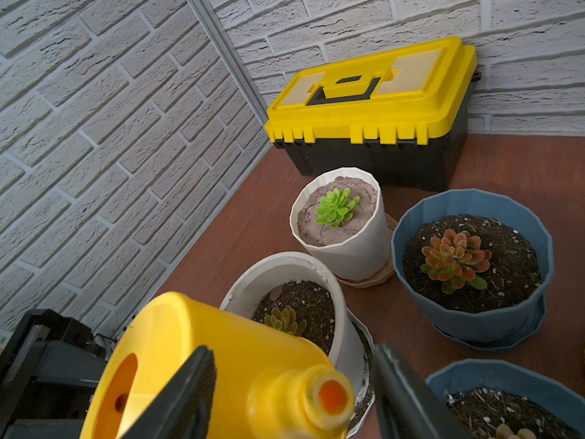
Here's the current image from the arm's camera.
the succulent at pixel [455, 258] L-R distance from jaws (m): right by 0.164
lateral gap from the fingertips to the white pot at pixel [353, 258] (m): right by 0.077
the blue pot at pixel [496, 325] forward distance from tips along the approach axis (m): 0.115
sensor-to-succulent at pixel [455, 258] distance (m): 0.281
the blue pot at pixel [496, 325] side relative to gripper (left/right): right
